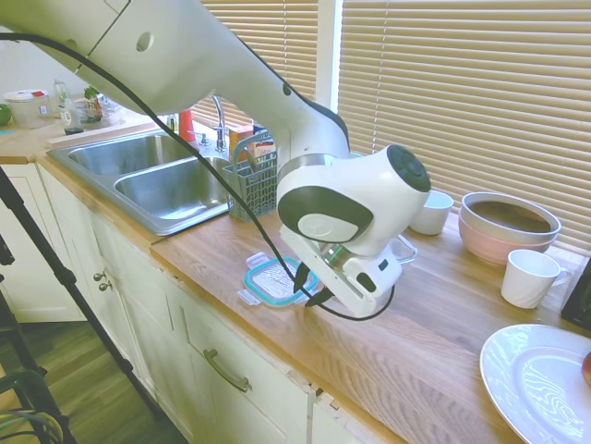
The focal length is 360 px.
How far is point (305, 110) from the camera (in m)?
0.44
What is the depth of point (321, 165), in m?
0.40
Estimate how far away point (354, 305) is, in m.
0.55
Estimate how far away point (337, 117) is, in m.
0.47
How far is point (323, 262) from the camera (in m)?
0.55
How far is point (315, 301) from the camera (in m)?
0.62
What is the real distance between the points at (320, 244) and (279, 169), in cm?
13.5
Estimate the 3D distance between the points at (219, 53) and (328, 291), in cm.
40.1
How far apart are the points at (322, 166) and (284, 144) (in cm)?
7.3
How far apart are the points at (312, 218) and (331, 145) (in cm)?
9.4
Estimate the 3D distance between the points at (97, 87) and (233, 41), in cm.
12.4
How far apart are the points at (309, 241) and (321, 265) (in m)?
0.04
